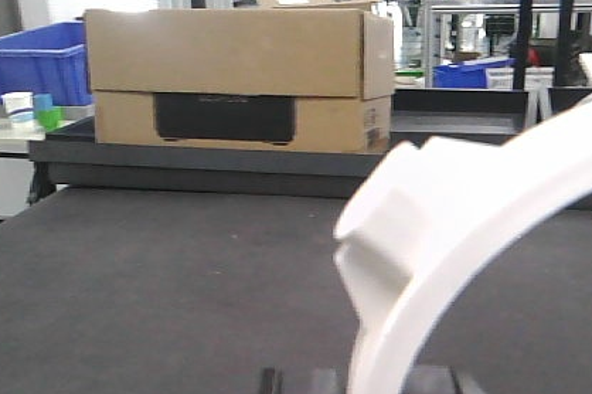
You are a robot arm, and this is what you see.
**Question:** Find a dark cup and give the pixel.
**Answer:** The camera can't see the dark cup from here.

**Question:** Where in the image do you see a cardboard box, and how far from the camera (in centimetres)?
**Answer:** (238, 74), 108.2 cm

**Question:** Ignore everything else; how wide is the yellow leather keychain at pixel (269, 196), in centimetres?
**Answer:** I'd need a view that shows the yellow leather keychain, and this one doesn't.

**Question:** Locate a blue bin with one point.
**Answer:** (26, 61)

